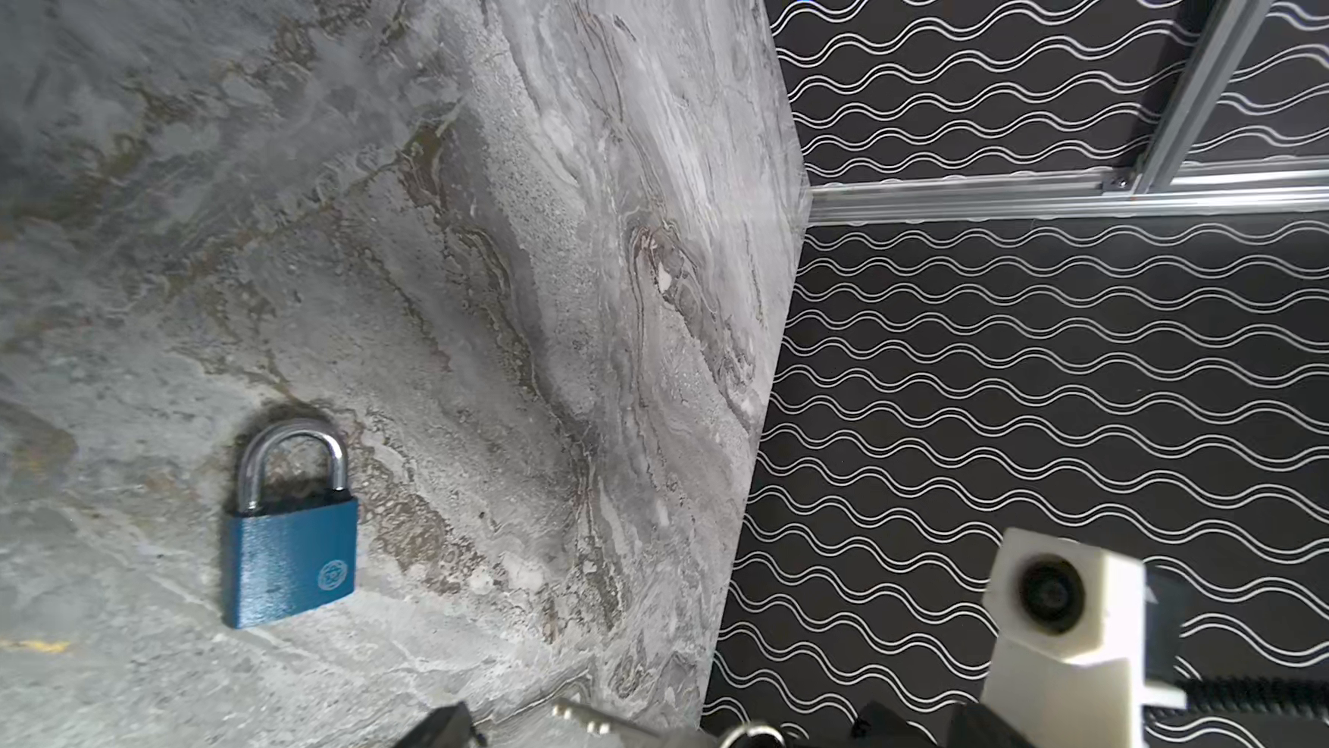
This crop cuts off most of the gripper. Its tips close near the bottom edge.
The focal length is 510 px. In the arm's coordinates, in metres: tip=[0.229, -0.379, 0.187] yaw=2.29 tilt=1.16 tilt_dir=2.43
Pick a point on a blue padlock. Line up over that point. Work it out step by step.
Blue padlock: at (292, 541)
Where the gripper would land: (196, 521)
Offset right in the picture ≈ 0.016 m
Offset up in the picture ≈ -0.012 m
Picture right, in the arm's axes = (cos(yaw), sin(yaw)) = (cos(2.29), sin(2.29)) = (-0.659, 0.752)
Picture up, in the arm's axes = (-sin(yaw), cos(yaw)) = (-0.752, -0.659)
Move = offset right × picture right + offset up × picture up = 0.016 × (-0.659, 0.752) + (-0.012) × (-0.752, -0.659) = (-0.002, 0.020) m
Target = tip + move = (0.229, -0.379) + (-0.002, 0.020) = (0.227, -0.359) m
Length of the move = √((-0.002)² + 0.020²) = 0.02010 m
Lined up to begin with (within 0.02 m)? 0.02010 ≥ 0.02, so no
